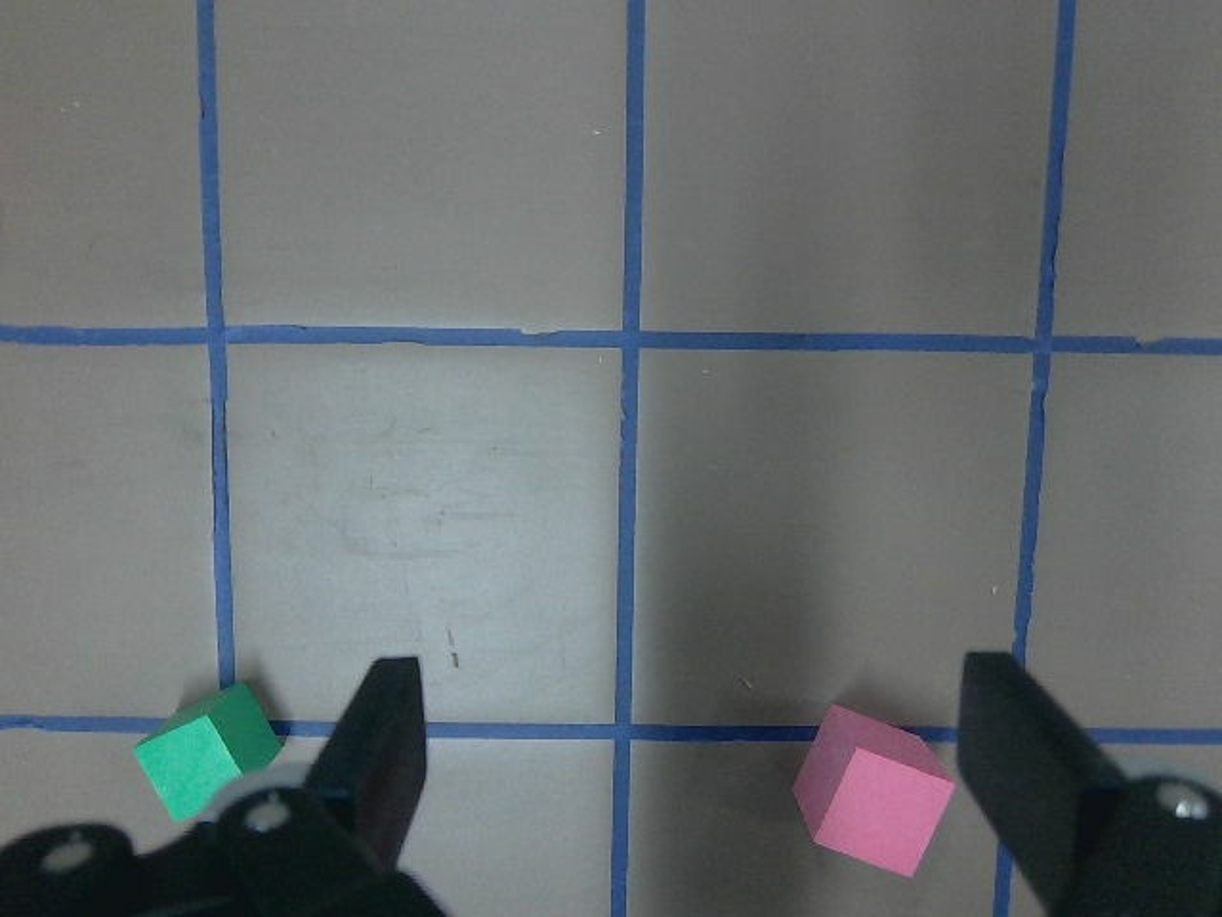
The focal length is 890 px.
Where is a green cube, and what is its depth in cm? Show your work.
Pixel: (207, 751)
Edge pixels: (183, 711), (230, 780)
Size in the image = sqrt((230 - 183)**2 + (780 - 711)**2) = 83 px
Actual size ~ 4.7 cm
Depth = focal length * actual size / size in the image = 890 * 4.7 / 83 = 50.4 cm
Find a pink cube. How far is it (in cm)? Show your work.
Pixel: (873, 788)
Edge pixels: (804, 762), (940, 823)
Size in the image = sqrt((940 - 804)**2 + (823 - 762)**2) = 149 px
Actual size ~ 8.1 cm
Depth = focal length * actual size / size in the image = 890 * 8.1 / 149 = 48.4 cm
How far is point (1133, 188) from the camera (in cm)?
50.5
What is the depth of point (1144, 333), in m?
0.52
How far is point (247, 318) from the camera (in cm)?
50.9
